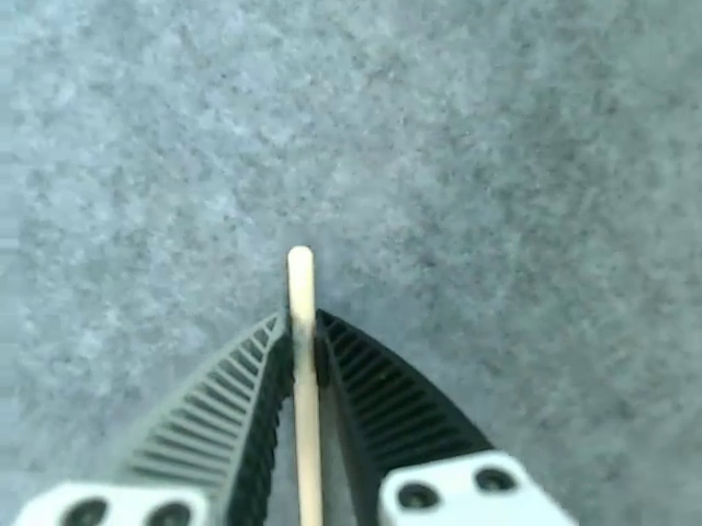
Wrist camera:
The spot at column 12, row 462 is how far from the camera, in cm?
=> 12.2
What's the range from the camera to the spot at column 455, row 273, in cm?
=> 12.8
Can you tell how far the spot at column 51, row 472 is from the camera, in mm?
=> 123
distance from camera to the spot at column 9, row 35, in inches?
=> 4.1
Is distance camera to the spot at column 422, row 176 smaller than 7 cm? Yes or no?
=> No.
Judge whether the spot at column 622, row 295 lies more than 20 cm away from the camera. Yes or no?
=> No.
